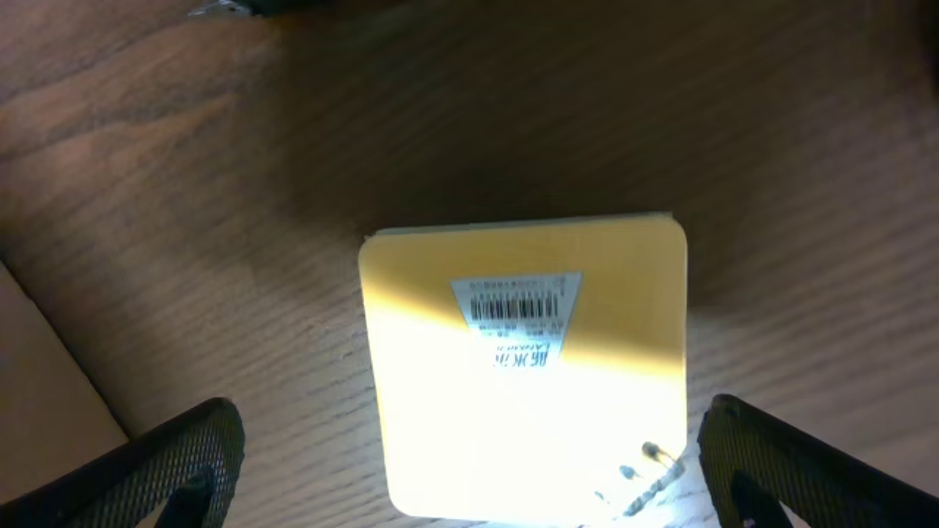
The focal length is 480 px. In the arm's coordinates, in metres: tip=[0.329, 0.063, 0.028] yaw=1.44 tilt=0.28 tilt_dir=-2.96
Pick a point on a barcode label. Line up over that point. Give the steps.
Barcode label: at (517, 308)
Going straight down, the gripper lands at: (474, 380)
Error right in the picture ≈ 0.011 m
Error up in the picture ≈ 0.020 m
Picture right, in the arm's axes = (cos(yaw), sin(yaw)) = (cos(1.44), sin(1.44)) = (0.130, 0.991)
Picture up, in the arm's axes = (-sin(yaw), cos(yaw)) = (-0.991, 0.130)
Move = error right · picture right + error up · picture up = 0.011 · (0.130, 0.991) + 0.020 · (-0.991, 0.130) = (-0.018, 0.014) m
Target = tip + move = (0.329, 0.063) + (-0.018, 0.014) = (0.311, 0.077) m
Length of the move = √((-0.018)² + 0.014²) = 0.023 m
Lined up before moving (within 0.02 m)? 0.023 ≥ 0.02, so no
